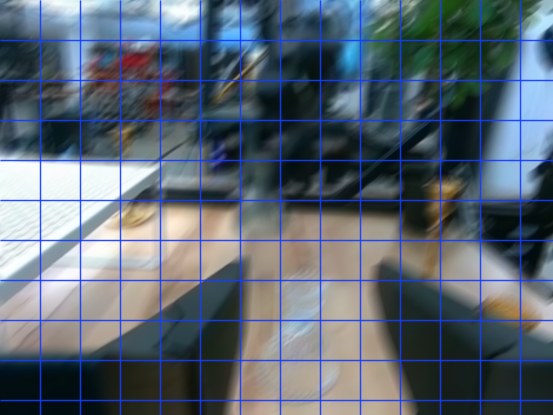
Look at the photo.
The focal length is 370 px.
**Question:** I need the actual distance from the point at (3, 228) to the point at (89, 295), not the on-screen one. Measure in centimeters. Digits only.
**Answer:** 20.5

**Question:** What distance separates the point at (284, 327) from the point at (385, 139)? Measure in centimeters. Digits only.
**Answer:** 79.9

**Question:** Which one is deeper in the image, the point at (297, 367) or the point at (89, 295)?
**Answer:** point at (89, 295)

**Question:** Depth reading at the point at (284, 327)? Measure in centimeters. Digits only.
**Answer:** 35.0

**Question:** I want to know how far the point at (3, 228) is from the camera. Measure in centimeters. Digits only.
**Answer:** 26.8

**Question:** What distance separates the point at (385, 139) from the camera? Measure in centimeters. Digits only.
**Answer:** 103.1

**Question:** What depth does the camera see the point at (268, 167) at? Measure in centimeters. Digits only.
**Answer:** 42.9

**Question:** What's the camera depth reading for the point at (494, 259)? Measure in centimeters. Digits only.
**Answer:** 62.9

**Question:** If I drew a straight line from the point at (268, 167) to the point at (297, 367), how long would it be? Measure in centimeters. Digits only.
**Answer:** 21.3

